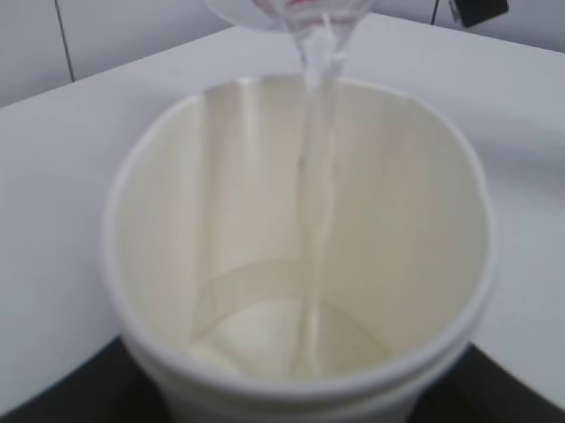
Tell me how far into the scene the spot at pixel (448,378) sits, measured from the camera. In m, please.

0.085 m

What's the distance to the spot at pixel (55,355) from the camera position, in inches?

7.4 in

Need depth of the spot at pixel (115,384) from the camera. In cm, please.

8.0 cm

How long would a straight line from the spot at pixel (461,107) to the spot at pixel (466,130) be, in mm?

42 mm

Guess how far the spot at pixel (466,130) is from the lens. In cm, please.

35.9 cm

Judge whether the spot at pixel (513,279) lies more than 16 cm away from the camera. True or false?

true

